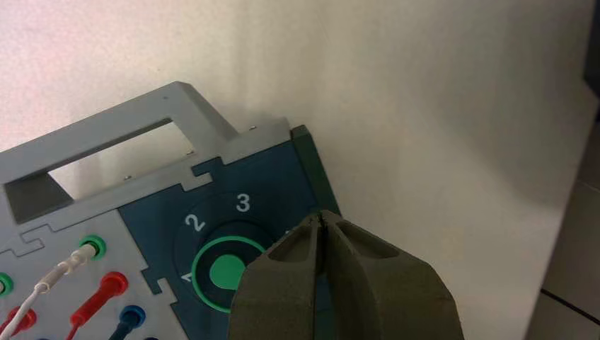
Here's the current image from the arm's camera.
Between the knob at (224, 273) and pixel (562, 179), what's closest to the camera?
the knob at (224, 273)
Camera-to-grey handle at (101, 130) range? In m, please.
approximately 0.152 m
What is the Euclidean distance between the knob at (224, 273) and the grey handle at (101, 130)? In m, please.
approximately 0.094 m
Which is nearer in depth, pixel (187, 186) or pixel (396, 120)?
pixel (187, 186)
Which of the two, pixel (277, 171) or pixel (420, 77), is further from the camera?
pixel (420, 77)
